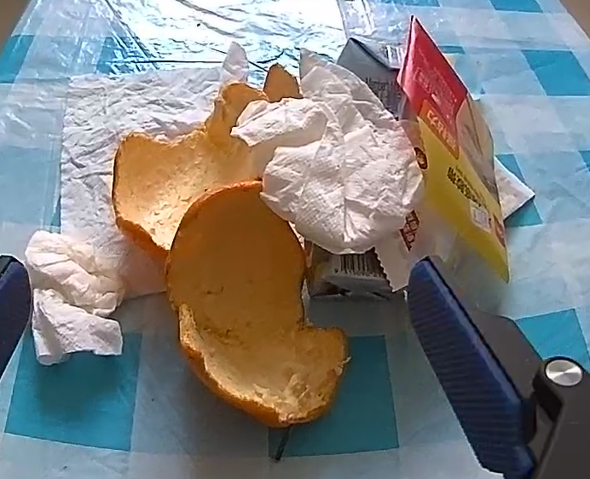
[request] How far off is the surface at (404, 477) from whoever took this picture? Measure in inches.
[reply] 8.1 in
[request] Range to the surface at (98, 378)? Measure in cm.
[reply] 21.5 cm
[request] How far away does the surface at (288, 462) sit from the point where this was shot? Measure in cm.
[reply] 20.7 cm
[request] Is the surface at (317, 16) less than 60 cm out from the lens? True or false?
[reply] true
